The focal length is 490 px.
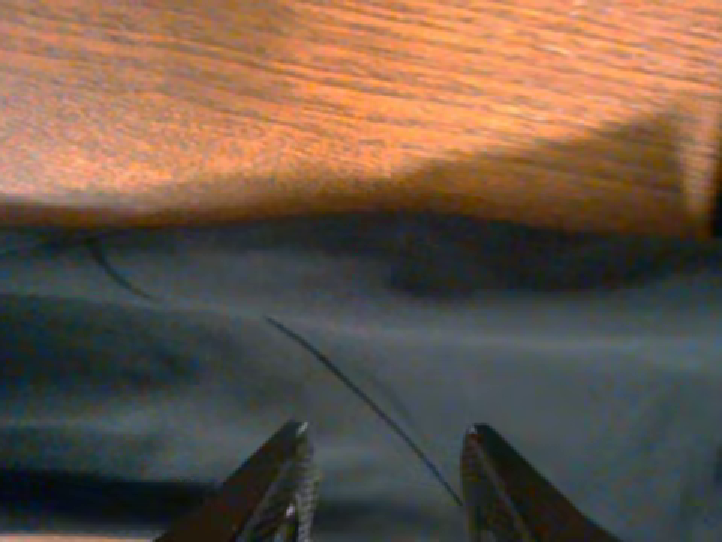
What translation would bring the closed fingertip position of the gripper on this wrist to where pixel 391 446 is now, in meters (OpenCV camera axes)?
(0.007, 0.029, 0.082)

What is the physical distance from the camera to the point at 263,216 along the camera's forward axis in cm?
16.3

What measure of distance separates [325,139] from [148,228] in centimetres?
6.7

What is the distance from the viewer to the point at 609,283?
14.8 cm

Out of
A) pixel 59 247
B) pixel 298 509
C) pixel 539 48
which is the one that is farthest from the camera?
pixel 59 247

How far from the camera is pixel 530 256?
0.153 meters

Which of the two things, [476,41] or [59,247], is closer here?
[476,41]

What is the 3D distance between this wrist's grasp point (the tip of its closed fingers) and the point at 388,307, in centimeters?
6.5

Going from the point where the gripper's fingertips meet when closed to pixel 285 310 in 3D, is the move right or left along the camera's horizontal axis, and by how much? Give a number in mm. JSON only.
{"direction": "left", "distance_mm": 29}

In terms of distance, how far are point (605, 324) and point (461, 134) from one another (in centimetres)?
7.5

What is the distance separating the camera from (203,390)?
0.583ft

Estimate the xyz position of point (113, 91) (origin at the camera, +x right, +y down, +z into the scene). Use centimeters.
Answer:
(-7.7, -5.7, 15.7)

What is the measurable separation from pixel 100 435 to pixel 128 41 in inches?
5.47

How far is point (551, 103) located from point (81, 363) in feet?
0.597

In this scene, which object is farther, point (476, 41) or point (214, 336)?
point (214, 336)

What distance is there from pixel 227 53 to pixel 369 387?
0.385 feet

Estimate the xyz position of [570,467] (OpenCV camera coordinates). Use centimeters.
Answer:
(7.8, 7.3, 17.6)

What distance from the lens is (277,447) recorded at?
0.264 ft

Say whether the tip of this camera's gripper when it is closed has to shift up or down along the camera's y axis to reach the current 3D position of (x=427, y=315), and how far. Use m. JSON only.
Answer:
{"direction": "up", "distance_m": 0.020}

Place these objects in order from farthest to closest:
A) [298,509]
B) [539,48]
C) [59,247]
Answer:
[59,247] > [539,48] > [298,509]

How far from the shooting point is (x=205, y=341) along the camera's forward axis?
172mm

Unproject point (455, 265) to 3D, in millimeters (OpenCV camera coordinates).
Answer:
(30, -2, 155)

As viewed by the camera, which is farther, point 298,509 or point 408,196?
point 408,196

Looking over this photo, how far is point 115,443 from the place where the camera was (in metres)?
0.187

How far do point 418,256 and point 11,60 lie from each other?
142mm

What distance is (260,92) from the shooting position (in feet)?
0.500

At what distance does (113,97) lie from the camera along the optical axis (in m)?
0.157
